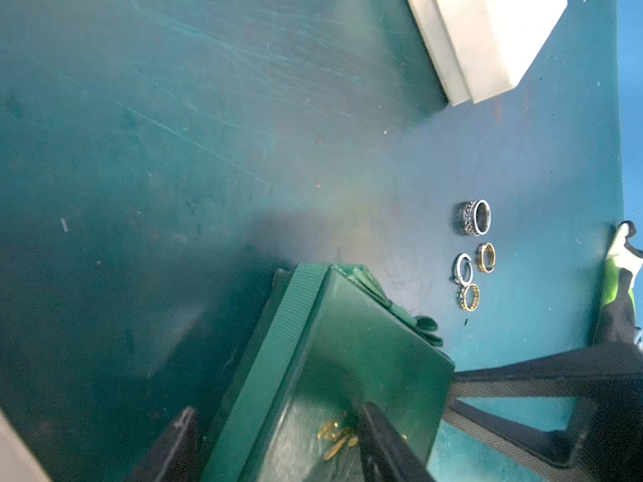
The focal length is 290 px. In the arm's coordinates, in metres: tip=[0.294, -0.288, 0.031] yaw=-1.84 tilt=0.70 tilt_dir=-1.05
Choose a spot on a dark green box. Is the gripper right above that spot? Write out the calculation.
Dark green box: pixel (339, 347)
Where the gripper would land: (280, 402)
Error right in the image ≈ 0.015 m
Error up in the image ≈ 0.019 m
Image right, in the arm's axes = (cos(yaw), sin(yaw)) = (cos(-1.84), sin(-1.84)) = (-0.266, -0.964)
Image up, in the arm's axes = (-sin(yaw), cos(yaw)) = (0.964, -0.266)
Move = error right · image right + error up · image up = 0.015 · (-0.266, -0.964) + 0.019 · (0.964, -0.266) = (0.014, -0.020) m
Goal = tip + move = (0.294, -0.288) + (0.014, -0.020) = (0.308, -0.308) m
Length of the move = √(0.014² + (-0.020)²) = 0.024 m
Lined up (within 0.02 m)? 0.024 ≥ 0.02, so no
